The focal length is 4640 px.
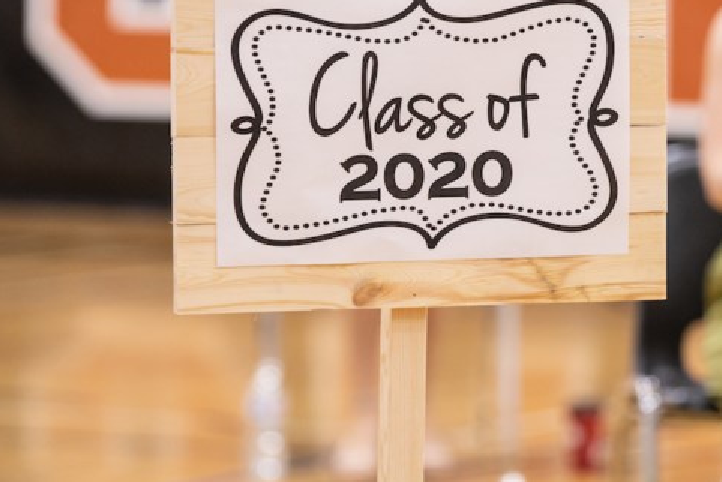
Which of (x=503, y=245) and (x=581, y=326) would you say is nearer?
(x=503, y=245)

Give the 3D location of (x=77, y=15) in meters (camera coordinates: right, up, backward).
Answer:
(-1.12, 0.89, -18.37)

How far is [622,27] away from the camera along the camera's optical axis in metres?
4.63

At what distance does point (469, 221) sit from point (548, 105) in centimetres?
14

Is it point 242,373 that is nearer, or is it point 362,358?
point 362,358

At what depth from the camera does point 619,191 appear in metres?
4.65

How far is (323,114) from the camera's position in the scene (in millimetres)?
4512

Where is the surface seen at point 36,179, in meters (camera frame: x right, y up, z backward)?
(-1.32, 0.25, -18.93)

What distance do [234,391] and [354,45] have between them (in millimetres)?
7612

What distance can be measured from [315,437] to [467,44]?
21.6ft

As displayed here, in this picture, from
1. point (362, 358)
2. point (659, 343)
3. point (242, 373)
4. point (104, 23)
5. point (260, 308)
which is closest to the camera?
point (260, 308)

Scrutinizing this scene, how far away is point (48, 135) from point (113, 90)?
21.8 inches

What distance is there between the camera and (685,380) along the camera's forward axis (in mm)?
7483

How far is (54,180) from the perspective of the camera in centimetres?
1885

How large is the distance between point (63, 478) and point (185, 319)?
12.7 feet

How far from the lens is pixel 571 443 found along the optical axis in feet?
34.6

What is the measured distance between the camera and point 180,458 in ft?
34.6

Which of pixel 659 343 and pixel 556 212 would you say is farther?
pixel 659 343

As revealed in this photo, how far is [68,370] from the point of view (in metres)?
12.6

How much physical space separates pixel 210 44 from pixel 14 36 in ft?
47.2

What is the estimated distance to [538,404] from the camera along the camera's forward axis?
1187cm

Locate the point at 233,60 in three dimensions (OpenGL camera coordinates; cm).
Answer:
(-12, 17, -447)

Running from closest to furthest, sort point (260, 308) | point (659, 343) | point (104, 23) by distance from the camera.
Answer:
1. point (260, 308)
2. point (659, 343)
3. point (104, 23)
